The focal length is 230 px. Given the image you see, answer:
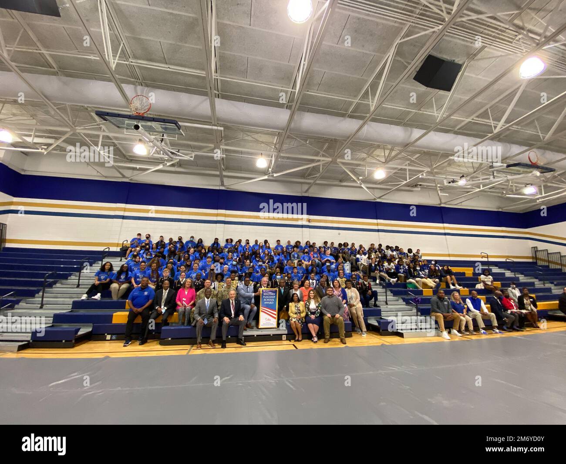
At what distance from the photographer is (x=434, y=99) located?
26.3 ft

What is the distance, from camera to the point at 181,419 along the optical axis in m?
2.50

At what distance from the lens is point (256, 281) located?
8266 mm

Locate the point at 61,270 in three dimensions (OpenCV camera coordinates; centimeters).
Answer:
(-912, 159, 927)

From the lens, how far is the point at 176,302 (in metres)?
6.05

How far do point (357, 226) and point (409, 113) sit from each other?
24.4ft

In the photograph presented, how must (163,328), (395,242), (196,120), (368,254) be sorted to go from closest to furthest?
(163,328) < (196,120) < (368,254) < (395,242)

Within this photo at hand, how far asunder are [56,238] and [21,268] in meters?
3.07

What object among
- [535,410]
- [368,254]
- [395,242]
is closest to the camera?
[535,410]

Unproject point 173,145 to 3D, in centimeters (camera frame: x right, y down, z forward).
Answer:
(-536, -422, 1103)

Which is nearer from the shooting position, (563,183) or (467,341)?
(467,341)

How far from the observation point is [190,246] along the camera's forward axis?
10922 mm

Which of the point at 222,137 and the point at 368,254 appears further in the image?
the point at 368,254

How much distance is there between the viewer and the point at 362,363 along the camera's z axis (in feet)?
14.1

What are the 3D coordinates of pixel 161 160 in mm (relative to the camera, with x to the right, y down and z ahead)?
(-6915, -4047, 12859)

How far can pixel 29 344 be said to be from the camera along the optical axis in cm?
495

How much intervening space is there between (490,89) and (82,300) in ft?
46.9

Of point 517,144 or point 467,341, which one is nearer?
point 467,341

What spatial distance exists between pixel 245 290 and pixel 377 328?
4.21 metres

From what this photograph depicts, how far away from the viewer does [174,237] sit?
12.9 metres

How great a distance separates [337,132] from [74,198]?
13.8 metres

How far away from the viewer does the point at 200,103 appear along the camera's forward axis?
6.96m

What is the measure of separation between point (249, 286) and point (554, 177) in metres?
16.9
